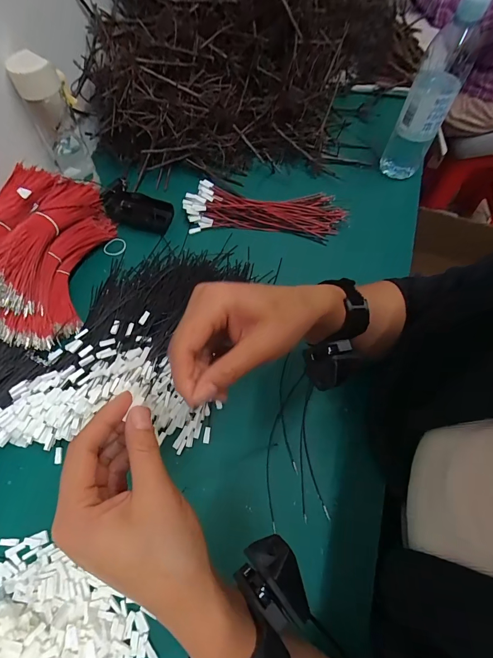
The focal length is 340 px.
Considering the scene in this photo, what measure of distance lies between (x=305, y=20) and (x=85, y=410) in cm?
71.7

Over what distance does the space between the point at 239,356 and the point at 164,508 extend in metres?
0.104

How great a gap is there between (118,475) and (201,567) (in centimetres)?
8.9

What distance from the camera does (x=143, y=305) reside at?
0.478 meters

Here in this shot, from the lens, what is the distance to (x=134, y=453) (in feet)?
0.630

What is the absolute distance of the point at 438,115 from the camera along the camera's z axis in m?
0.584

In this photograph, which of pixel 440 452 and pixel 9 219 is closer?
pixel 440 452

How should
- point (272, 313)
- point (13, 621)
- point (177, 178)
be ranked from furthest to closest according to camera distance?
1. point (177, 178)
2. point (13, 621)
3. point (272, 313)

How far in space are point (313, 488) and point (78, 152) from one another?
0.638 metres

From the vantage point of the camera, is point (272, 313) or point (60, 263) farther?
point (60, 263)

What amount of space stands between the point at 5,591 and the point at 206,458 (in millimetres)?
243

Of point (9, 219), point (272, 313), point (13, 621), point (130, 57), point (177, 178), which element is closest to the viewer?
point (272, 313)

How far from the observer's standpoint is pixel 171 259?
53.3cm

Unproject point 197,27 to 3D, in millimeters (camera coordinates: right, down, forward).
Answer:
(-82, -473, 602)

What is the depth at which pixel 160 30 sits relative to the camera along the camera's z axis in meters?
0.593

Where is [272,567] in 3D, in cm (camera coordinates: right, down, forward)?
(1.7, 16.2, 21.7)

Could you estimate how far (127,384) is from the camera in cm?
37.9

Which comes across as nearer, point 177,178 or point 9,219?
point 9,219

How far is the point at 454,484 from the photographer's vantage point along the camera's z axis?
0.869 feet

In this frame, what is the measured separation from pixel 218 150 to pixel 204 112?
0.059 metres

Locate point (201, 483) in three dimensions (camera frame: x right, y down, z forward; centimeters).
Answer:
(-5.3, 18.0, 37.7)

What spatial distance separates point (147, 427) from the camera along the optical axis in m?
0.206

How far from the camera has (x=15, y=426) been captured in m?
0.370
